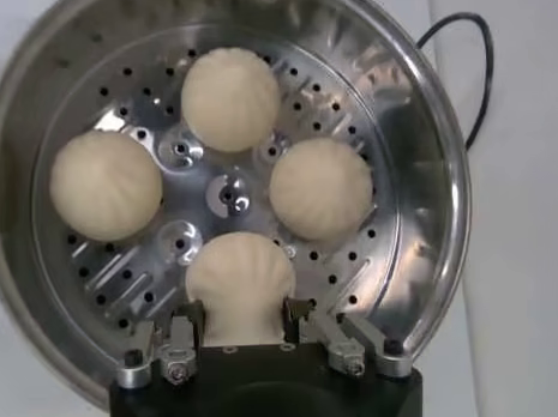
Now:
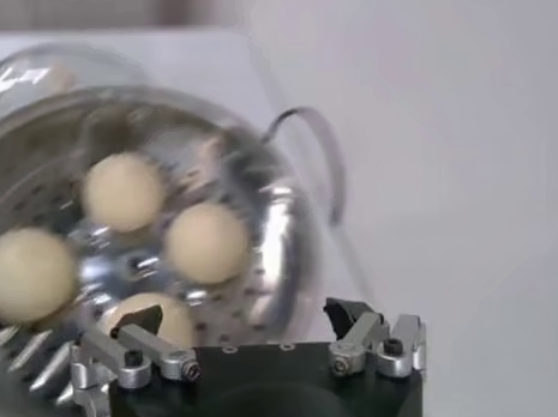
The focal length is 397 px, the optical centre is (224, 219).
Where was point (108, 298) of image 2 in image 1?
[193, 232]
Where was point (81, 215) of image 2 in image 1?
[175, 118]
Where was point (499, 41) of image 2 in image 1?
out of view
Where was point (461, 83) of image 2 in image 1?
out of view
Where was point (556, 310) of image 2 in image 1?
out of view
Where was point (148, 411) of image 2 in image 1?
on the gripper
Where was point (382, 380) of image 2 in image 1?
on the gripper
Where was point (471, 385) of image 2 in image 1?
out of view
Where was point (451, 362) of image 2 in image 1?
[553, 376]
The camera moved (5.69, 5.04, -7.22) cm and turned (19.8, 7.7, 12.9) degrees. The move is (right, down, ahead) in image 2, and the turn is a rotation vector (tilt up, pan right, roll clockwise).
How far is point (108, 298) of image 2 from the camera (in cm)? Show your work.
Match in image 1: (193, 232)
Lens distortion: small
Without the rotation = (193, 232) rotated by (-19.8, -7.7, -12.9) degrees = (154, 392)
Parallax in y = 392 − 298 = 94 px
Pixels from centre = 392 − 219 = 173 px
Depth = (focal length × move down − pixels from centre × move ahead) ÷ parallax = (397 × 5.04 − 173 × (-7.22)) ÷ 94 = (2000.88 − (-1249.06)) ÷ 94 = 3249.94 ÷ 94 = 34.6 cm
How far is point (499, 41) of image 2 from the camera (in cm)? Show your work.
Match in image 1: out of view, so can't triangulate
Depth by eye ≈ 32.3 cm
